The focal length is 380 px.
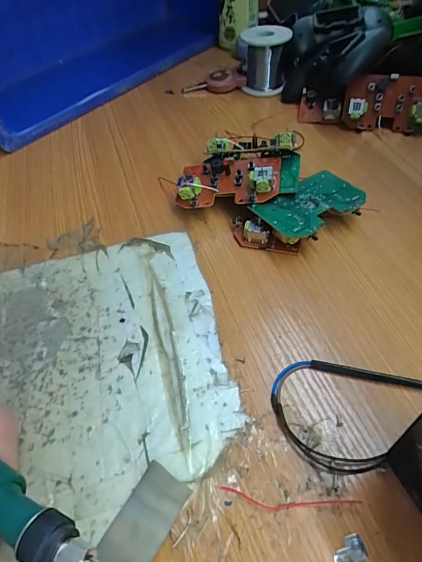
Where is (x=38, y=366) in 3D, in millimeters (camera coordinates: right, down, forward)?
(-115, 57, 249)

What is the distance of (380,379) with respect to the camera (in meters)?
0.23

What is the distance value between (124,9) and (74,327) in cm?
56.5

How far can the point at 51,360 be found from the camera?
0.25 meters

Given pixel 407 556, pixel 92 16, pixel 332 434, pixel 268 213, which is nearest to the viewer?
pixel 407 556

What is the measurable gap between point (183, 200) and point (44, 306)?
0.471 ft

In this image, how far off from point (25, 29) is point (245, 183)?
1.522 ft

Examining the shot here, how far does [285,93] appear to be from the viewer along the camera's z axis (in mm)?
477

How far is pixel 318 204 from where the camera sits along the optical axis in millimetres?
309

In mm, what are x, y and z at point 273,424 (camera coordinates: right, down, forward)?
(36, 83, 218)

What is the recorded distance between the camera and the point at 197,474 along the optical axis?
0.20m

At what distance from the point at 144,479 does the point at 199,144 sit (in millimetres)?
340

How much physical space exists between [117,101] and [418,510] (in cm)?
52.2

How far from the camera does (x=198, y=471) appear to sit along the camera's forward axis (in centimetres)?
20.2

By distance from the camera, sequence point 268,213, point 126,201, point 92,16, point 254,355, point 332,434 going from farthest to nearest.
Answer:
point 92,16 → point 126,201 → point 268,213 → point 254,355 → point 332,434

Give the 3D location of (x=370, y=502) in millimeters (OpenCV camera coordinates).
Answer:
(81, 112, 191)

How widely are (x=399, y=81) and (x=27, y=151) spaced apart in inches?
16.47

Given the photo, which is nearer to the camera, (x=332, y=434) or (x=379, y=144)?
(x=332, y=434)

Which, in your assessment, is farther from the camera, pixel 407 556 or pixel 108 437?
pixel 108 437

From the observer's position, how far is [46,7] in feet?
1.71

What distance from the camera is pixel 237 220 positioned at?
0.32 m

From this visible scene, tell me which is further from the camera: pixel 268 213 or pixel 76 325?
pixel 268 213

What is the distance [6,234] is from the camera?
33.8cm
